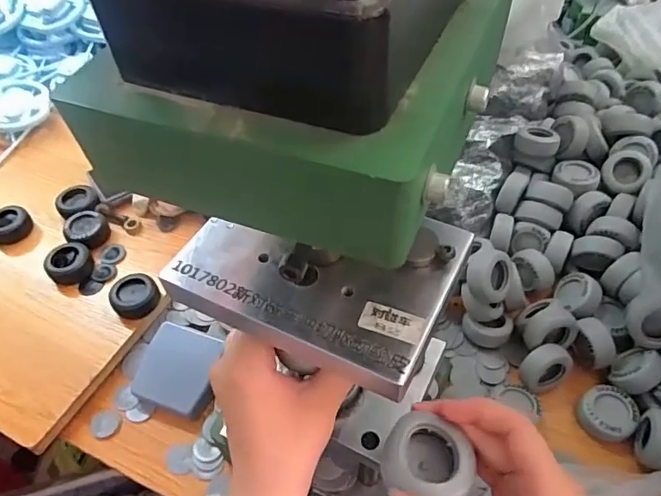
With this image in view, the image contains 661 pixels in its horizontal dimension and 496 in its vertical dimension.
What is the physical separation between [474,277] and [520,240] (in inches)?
4.74

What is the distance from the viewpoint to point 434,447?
0.268 meters

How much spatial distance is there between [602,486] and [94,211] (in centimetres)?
56.7

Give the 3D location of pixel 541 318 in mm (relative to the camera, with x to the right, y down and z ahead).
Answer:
(196, 67, 464)

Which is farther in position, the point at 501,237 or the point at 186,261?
the point at 501,237

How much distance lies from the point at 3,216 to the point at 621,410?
66.1 cm

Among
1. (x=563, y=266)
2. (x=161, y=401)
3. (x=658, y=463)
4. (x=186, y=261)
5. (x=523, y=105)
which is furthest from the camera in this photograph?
(x=523, y=105)

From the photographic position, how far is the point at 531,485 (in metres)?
0.233

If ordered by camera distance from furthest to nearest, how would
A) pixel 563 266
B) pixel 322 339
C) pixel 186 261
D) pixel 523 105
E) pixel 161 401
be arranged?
pixel 523 105, pixel 563 266, pixel 161 401, pixel 186 261, pixel 322 339

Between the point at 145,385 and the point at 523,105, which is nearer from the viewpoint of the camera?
the point at 145,385

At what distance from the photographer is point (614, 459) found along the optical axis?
17.34 inches

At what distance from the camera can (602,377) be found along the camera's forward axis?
18.51 inches

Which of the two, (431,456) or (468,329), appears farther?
(468,329)

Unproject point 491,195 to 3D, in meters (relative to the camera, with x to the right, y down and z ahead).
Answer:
(0.178, -0.056, 0.562)

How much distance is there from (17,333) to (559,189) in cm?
56.9

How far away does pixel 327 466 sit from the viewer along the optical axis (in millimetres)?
363

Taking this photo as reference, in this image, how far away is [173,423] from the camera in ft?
1.505

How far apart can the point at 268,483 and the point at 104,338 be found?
29.5 cm

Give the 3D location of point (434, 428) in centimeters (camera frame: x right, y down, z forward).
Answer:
(5.6, 9.7, 26.4)

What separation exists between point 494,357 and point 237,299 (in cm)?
33.2

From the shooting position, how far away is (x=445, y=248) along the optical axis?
253 mm

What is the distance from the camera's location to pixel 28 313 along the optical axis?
508 millimetres

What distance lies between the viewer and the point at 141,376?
469 mm
